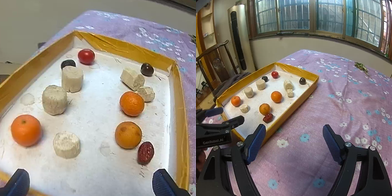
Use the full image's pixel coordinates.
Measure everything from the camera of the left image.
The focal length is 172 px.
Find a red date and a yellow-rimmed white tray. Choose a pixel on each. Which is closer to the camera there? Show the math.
Red date: at (145, 152), depth ≈ 18.3 cm
Yellow-rimmed white tray: at (182, 109), depth ≈ 21.0 cm
Compare the depths: 18.3 < 21.0
Closer: red date
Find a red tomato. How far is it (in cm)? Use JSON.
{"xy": [86, 56], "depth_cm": 29.7}
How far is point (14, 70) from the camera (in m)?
1.580
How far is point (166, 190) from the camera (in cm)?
8.8
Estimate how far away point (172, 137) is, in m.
0.213
